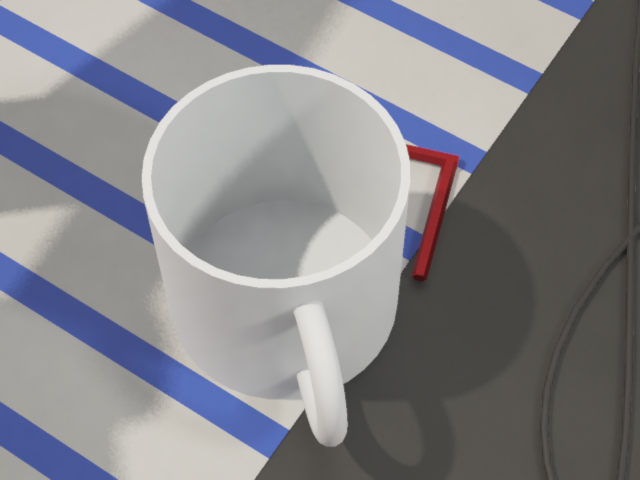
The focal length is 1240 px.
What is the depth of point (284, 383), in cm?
45.1
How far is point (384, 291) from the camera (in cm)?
43.2
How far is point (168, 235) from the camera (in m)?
0.399
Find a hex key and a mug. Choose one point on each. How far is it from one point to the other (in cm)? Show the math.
Hex key: at (435, 207), depth ≈ 50.0 cm
Mug: at (280, 214), depth ≈ 50.0 cm
Difference in the image plane ≈ 6.2 cm
Depth difference = 50.0 − 50.0 = 0.0 cm
Straight-line distance = √(difference in the image plane² + depth difference²) = √(6.2² + 0.0²) = 6.2 cm
